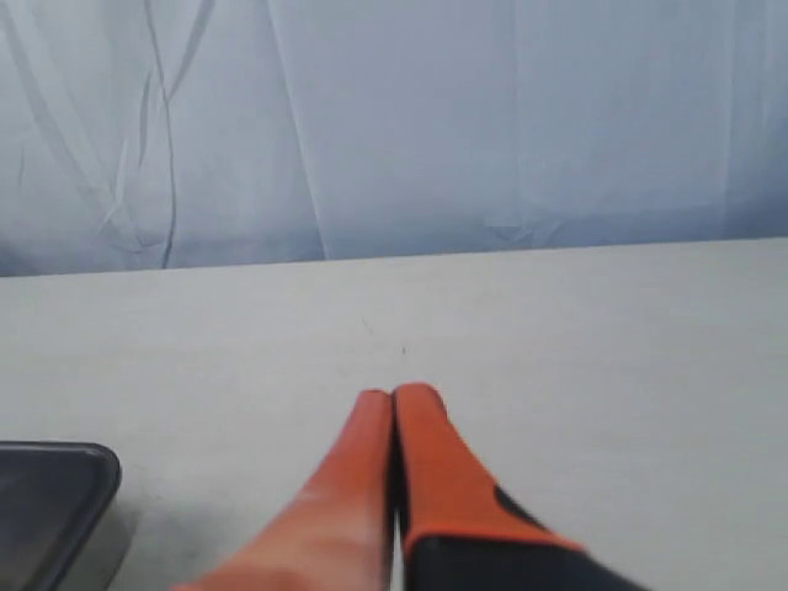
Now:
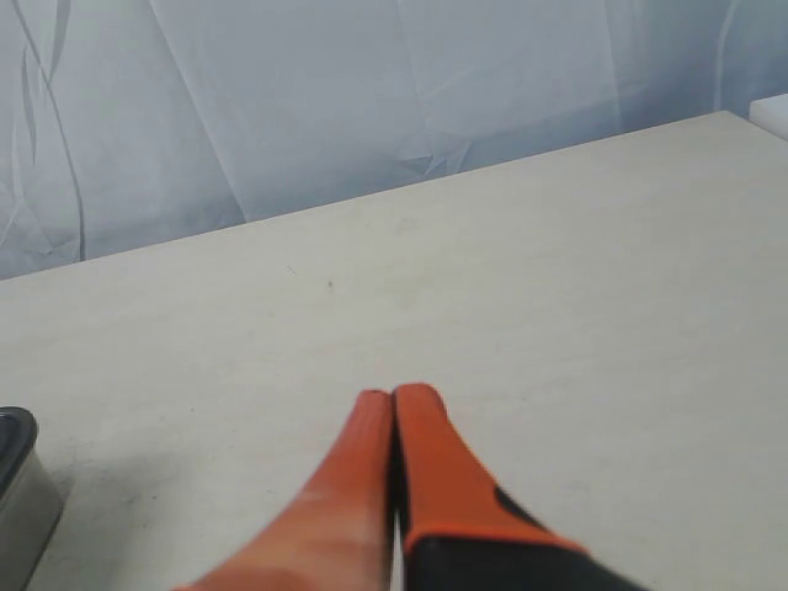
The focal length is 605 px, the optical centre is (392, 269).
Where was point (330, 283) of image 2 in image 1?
[404, 351]
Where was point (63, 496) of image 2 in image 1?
[129, 533]
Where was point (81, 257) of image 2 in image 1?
[166, 264]
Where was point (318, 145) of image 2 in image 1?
[409, 198]
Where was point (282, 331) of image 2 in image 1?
[352, 396]
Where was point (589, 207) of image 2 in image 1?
[679, 323]
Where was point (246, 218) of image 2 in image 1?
[326, 254]
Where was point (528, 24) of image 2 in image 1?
[645, 118]
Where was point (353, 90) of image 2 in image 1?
[455, 153]
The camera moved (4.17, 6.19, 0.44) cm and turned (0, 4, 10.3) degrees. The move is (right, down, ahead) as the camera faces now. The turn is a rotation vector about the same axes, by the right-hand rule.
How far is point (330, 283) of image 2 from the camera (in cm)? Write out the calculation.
Same point in image 1: (404, 351)
Lens distortion: small
Corrected for the turn = (404, 351) rotated by (0, -4, -10.3) degrees = (376, 351)
Parallax in y = 351 - 283 = 68 px
Pixels from centre = 351 - 269 = 82 px
Depth = (focal length × move down - pixels from centre × move ahead) / parallax = (605 × 6.19 - 82 × 0.44) / 68 = (3744.95 - 36.08) / 68 = 3708.87 / 68 = 54.5 cm
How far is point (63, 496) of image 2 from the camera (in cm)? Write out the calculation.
Same point in image 1: (129, 533)
Lens distortion: small
Corrected for the turn = (129, 533) rotated by (0, -4, -10.3) degrees = (131, 589)
Parallax in y = 589 - 496 = 93 px
Pixels from centre = 589 - 269 = 320 px
Depth = (focal length × move down - pixels from centre × move ahead) / parallax = (605 × 6.19 - 320 × 0.44) / 93 = (3744.95 - 140.8) / 93 = 3604.15 / 93 = 38.8 cm
